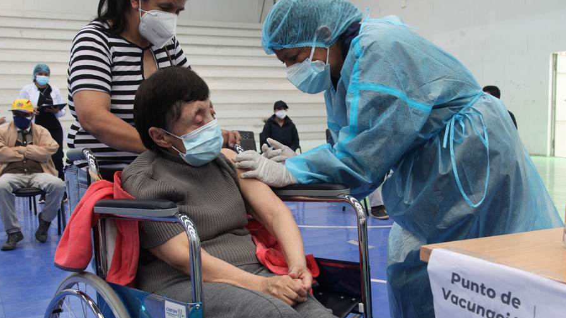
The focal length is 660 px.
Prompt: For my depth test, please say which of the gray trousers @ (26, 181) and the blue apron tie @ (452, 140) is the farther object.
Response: The gray trousers, I'd say.

